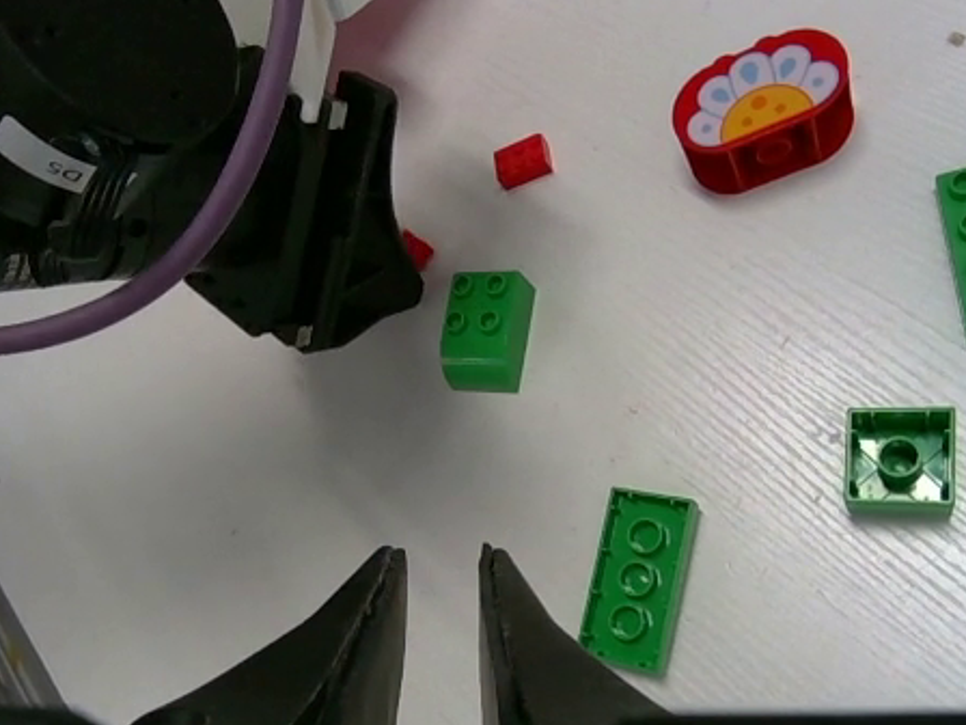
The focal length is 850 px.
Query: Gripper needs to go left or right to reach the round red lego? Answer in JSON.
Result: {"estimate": "right"}
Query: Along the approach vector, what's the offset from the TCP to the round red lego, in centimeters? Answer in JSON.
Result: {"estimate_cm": 21.4}
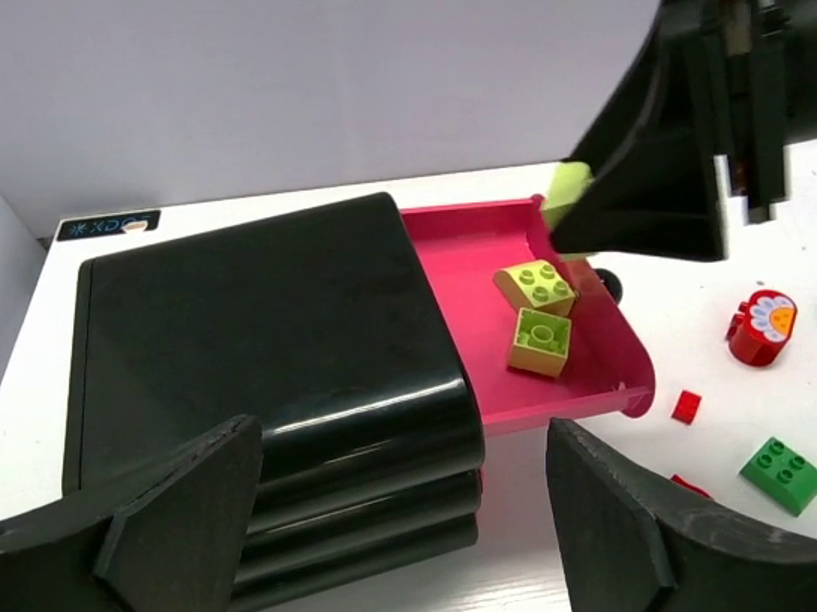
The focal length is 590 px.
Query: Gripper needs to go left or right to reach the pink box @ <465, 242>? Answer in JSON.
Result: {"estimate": "right"}
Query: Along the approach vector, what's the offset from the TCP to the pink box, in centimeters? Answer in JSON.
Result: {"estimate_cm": 24.5}
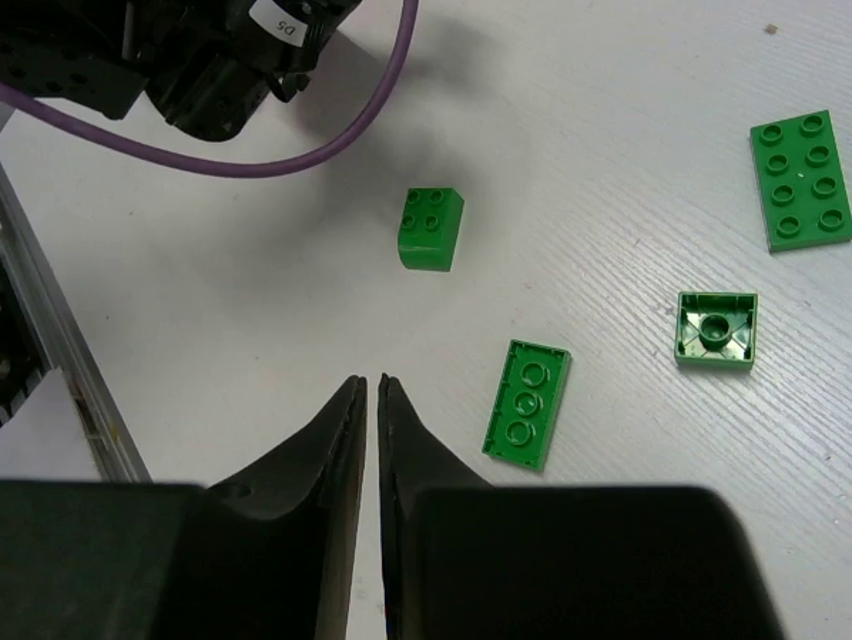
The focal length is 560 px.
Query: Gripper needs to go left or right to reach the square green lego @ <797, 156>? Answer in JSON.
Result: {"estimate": "right"}
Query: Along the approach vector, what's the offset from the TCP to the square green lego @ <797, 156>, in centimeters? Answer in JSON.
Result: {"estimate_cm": 14.8}
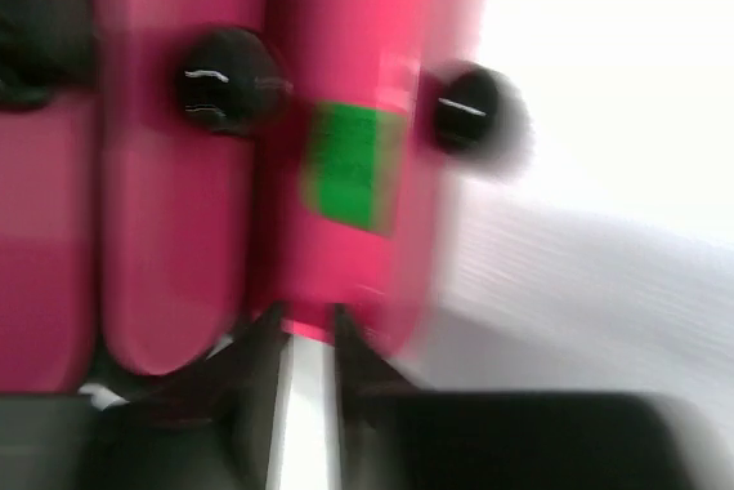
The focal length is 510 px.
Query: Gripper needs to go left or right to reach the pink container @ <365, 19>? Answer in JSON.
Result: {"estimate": "right"}
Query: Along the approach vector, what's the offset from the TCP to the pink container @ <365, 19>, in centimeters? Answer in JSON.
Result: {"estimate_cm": 11.6}
